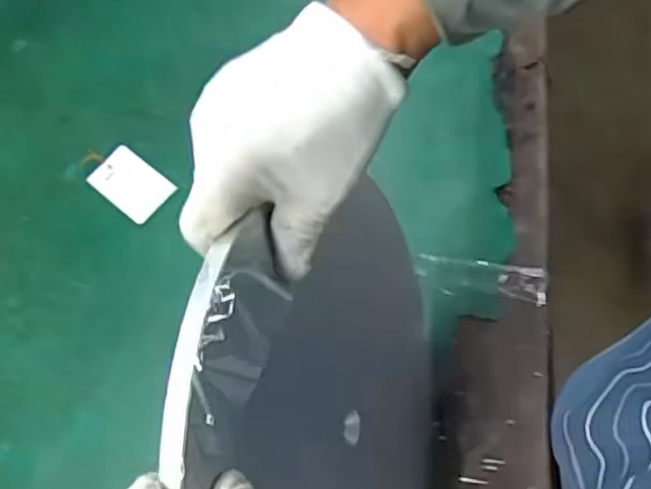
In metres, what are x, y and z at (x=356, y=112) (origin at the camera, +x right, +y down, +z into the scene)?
(0.014, -0.058, 0.295)

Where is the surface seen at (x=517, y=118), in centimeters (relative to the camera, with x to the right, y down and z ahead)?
(19.5, -12.7, 67.9)

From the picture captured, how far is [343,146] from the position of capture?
11.85 inches

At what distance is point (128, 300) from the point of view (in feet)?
2.137

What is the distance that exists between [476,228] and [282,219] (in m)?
0.335

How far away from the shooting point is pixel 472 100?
0.679 meters

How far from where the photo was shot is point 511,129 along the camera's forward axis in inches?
25.96

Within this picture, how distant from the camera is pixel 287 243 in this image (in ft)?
1.119

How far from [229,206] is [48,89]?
19.82 inches

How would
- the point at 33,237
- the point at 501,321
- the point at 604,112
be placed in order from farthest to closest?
the point at 604,112 > the point at 33,237 > the point at 501,321

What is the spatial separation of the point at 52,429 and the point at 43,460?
2.7 centimetres

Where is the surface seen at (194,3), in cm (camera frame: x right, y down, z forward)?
(-14.8, -27.3, 76.3)

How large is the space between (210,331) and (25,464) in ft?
1.332

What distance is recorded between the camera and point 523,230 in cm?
62.3

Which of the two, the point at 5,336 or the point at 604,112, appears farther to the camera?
the point at 604,112

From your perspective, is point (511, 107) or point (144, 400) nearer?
point (144, 400)

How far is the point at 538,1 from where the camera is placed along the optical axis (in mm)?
303

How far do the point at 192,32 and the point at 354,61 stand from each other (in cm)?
51.9

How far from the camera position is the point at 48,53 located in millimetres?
739

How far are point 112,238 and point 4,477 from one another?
0.237 m

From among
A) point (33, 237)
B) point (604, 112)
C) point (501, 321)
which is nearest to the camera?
point (501, 321)

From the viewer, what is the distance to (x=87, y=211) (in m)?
0.680

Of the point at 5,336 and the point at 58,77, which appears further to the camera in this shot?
the point at 58,77
